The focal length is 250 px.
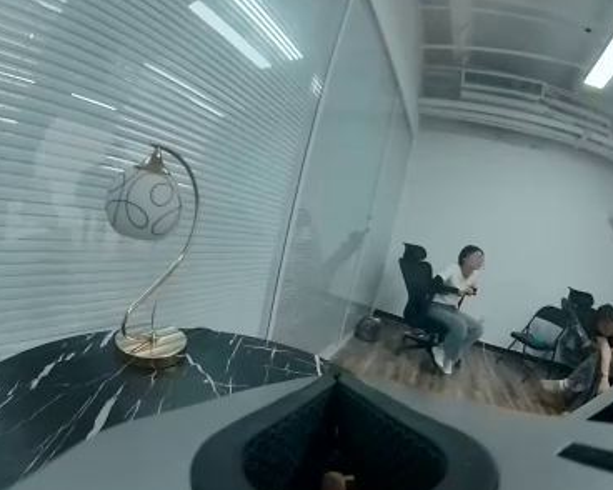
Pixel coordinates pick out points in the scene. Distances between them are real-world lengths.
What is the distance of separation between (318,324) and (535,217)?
2867mm

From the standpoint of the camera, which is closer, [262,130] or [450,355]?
[262,130]

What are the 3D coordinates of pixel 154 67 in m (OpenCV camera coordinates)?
(-0.347, -0.388, 0.452)

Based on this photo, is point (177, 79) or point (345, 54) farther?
point (345, 54)

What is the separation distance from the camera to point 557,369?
1.930 m

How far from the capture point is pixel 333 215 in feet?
4.601

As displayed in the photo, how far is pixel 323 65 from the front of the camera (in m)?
0.958

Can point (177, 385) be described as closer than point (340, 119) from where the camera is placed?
Yes

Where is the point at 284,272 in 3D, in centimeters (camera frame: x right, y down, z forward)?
(-9.7, 11.8, 107.3)

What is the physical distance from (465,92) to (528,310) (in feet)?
8.841

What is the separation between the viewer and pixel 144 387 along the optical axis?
36.0cm

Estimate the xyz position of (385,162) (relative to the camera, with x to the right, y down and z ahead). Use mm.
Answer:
(677, -722, 2045)

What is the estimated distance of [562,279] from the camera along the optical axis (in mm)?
2111

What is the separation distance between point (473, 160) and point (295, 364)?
3230mm

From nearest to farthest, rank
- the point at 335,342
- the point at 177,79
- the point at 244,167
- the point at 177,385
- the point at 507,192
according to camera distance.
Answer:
1. the point at 177,385
2. the point at 177,79
3. the point at 244,167
4. the point at 335,342
5. the point at 507,192

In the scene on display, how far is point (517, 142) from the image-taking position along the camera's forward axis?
7.802ft

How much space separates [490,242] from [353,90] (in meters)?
2.473

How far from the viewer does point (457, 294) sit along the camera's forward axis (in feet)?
6.351

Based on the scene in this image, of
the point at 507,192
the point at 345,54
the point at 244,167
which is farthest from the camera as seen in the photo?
the point at 507,192

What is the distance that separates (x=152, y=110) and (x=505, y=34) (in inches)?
128.93

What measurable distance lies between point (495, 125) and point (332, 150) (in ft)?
8.331

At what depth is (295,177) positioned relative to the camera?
39.64 inches

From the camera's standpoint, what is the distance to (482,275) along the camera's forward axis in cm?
256.1
